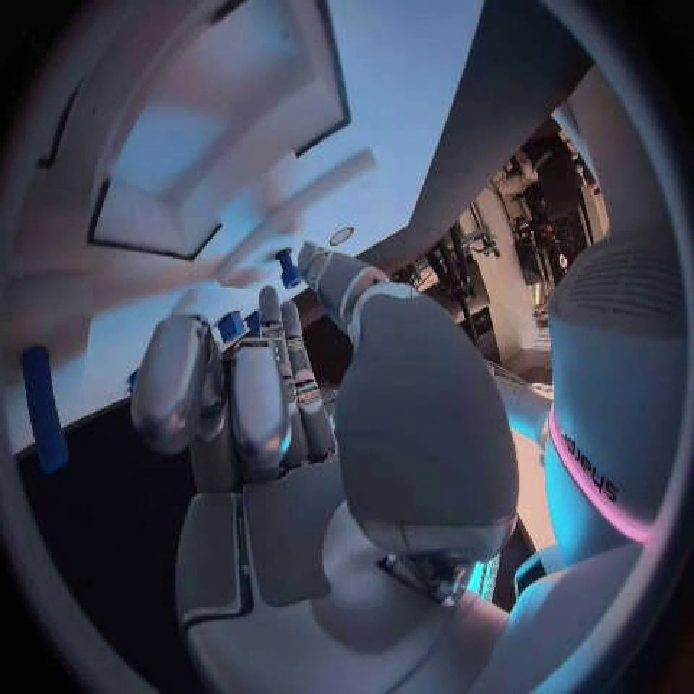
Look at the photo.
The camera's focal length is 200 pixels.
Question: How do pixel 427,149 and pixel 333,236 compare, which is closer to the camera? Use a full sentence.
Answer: In the depth comparison of pixel 427,149 and pixel 333,236, the closer one is pixel 427,149.

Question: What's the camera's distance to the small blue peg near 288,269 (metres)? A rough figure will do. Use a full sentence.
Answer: The distance from the camera to the small blue peg near 288,269 comes out to 0.12m.

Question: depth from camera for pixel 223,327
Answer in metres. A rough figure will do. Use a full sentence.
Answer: Seen from the camera, pixel 223,327 lies at a depth of 0.16m.

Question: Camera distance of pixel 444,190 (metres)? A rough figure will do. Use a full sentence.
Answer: Pixel 444,190 lies at roughly 0.17m from the camera.

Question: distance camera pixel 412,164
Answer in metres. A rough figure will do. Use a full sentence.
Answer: The range from the camera to pixel 412,164 is 0.11m.

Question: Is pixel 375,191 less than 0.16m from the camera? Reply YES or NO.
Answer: YES

